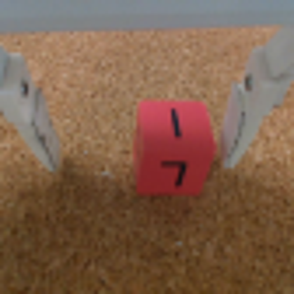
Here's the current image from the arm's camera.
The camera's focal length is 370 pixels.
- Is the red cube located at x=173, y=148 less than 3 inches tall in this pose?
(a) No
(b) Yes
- b
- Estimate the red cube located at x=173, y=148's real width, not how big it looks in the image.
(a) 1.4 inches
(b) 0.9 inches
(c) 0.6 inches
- a
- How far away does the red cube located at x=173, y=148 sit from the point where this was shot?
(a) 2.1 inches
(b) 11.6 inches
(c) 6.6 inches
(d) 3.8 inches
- c
